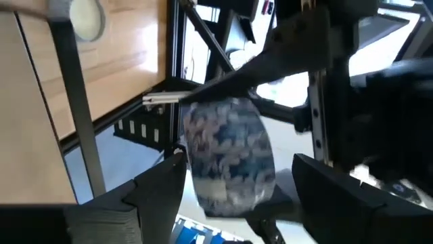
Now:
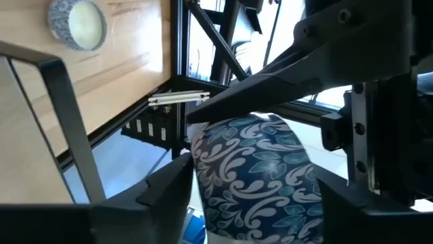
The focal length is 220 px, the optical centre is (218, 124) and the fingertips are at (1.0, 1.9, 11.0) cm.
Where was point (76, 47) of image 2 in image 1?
[75, 37]
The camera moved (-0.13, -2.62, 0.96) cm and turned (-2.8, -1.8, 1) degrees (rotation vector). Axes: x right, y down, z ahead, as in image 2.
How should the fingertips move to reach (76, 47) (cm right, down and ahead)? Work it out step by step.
Same point in image 1: (75, 37)
Lens distortion: small
Corrected for the turn = (75, 37) rotated by (2.8, 1.8, -1) degrees = (80, 29)
Parallax in y = 29 − 47 = -18 px
Pixels from centre = 29 − 124 = -95 px
Depth = (focal length × move down − pixels from centre × move ahead) ÷ parallax = (220 × (-2.62) − (-95) × 0.96) ÷ (-18) = (-576.4 − (-91.2)) ÷ (-18) = -485.2 ÷ (-18) = 27.0 cm
Right of the camera ≈ -17.7 cm
Down from the camera ≈ -9.5 cm
From the fingertips = (right, down, depth) − fingertips = (-17.7, -9.5, 27.0) − (1.0, 1.9, 11.0) = (-18.7, -11.4, 16.0) cm
Is that point where the fingertips would close? no
